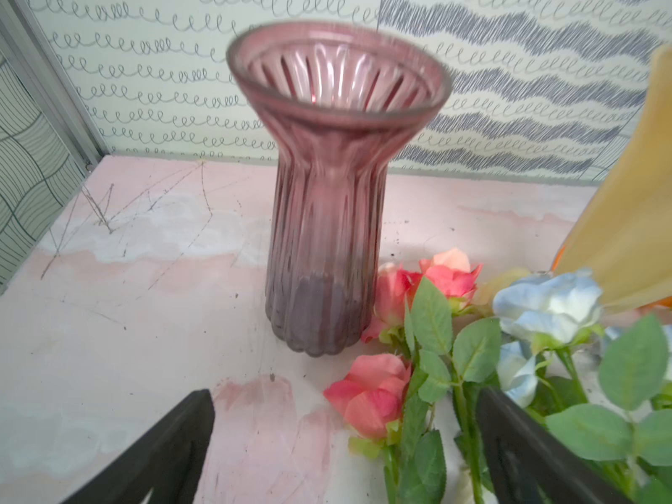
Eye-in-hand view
Prompt: left/right + up/down from the tool axis to the purple vase at (326,219)
Give it in cm.
Response: 1.0 centimeters left and 3.2 centimeters up

Prompt: Tell me whether the jaws would still fall short of the purple vase at (326,219) once pushed 5 centimeters along their axis.
Response: yes

